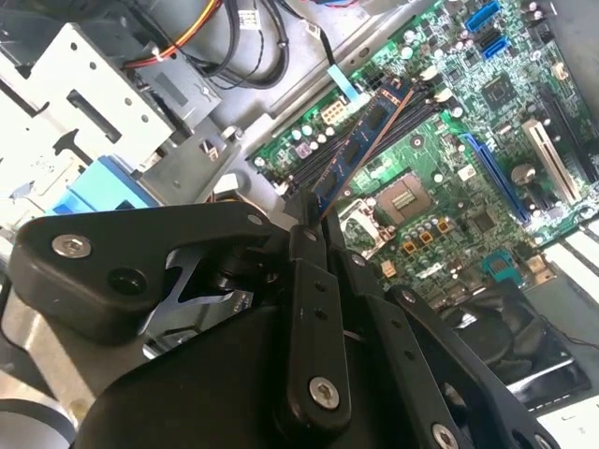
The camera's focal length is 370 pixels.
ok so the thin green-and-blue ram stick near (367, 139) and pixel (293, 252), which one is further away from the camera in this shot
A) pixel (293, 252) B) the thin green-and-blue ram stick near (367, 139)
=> B
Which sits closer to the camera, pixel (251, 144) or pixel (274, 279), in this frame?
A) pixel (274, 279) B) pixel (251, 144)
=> A
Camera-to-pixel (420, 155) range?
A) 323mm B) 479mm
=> A
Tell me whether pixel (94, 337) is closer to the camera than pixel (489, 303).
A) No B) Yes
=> B
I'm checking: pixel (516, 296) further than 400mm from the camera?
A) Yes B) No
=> B
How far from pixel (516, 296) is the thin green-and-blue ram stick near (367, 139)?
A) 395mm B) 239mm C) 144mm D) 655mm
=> B
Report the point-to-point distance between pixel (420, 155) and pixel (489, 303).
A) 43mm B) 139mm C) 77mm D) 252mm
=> B
